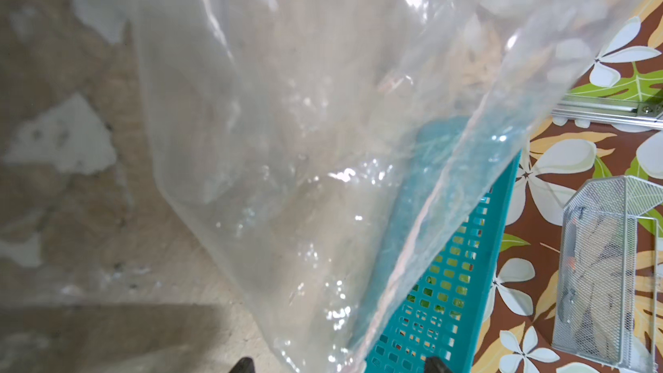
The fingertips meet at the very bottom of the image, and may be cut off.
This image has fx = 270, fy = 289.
How big is the sideways gap from the hand to the blue basket seen at <435, 324>, and which way?
right by 8.1 cm

